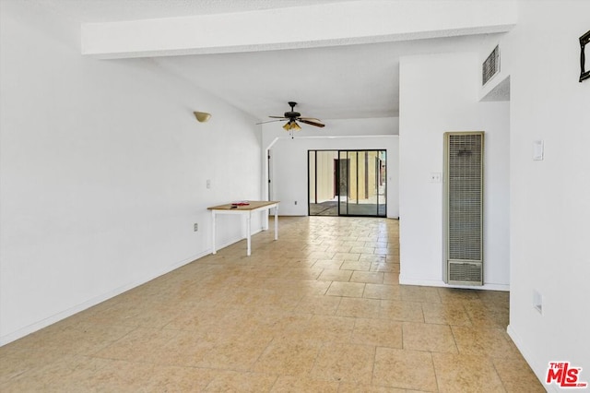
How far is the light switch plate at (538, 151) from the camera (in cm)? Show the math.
Edges: (538, 139), (538, 160)
Physical size ≈ 11.9 cm
Size in pixels = 160 − 139 = 21 px
Focal length ≈ 370 px
Distance from the camera = focal length × physical size / size in pixels = 370 × 11.9 / 21 = 209.7 cm
